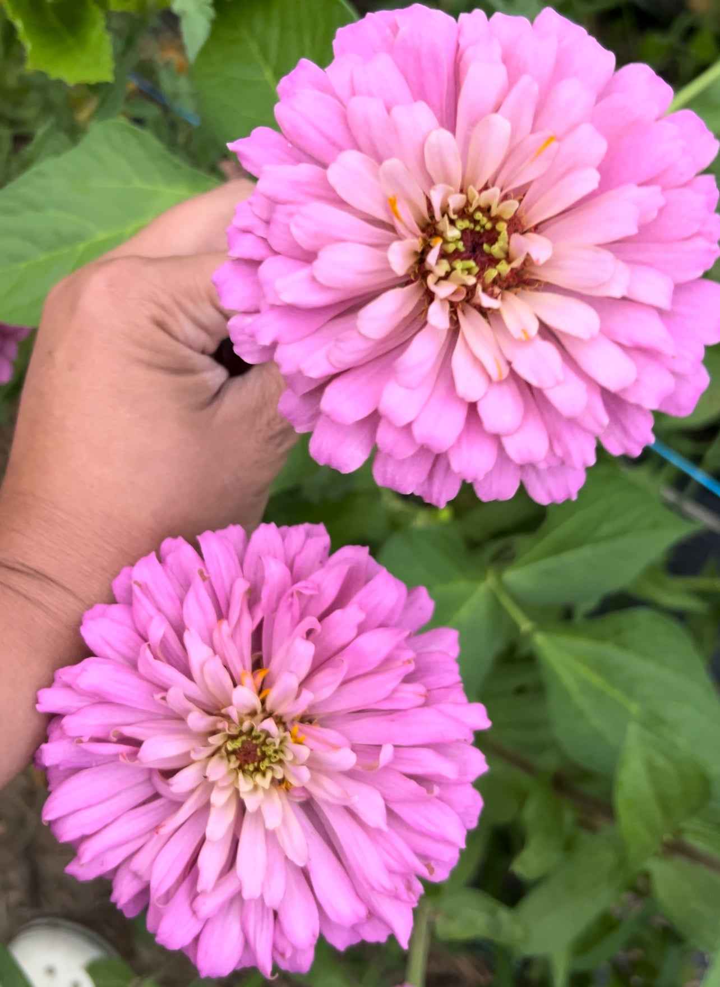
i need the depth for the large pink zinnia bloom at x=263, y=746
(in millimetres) approximately 272mm
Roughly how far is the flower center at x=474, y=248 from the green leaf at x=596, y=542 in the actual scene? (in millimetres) approximately 127mm
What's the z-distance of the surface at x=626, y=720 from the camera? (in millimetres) approximately 340mm
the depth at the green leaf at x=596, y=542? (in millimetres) approximately 343mm
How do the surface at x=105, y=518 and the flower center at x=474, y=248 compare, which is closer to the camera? the flower center at x=474, y=248
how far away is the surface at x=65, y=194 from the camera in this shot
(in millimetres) approximately 308mm
